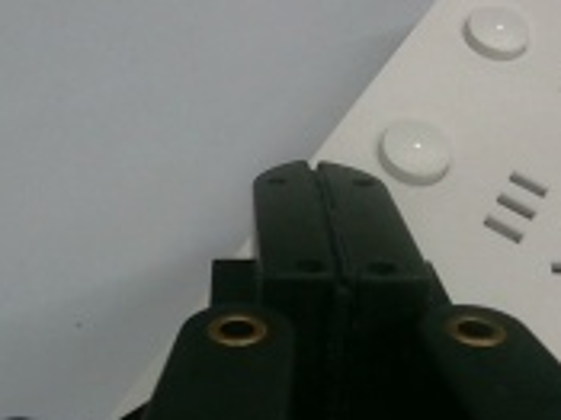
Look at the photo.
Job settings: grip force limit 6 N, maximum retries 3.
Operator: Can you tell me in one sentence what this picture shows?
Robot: A dark gripper with its two fingers together is seen over a pale panel that has shiny bumps and short slots, lying on a plain bluish-grey surface.
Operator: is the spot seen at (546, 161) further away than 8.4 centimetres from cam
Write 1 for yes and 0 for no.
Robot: 1
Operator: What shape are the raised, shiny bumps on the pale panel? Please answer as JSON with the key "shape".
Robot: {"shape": "round"}
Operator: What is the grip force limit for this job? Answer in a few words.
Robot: 6 N
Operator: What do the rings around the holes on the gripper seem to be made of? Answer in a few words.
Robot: Brass-coloured metal
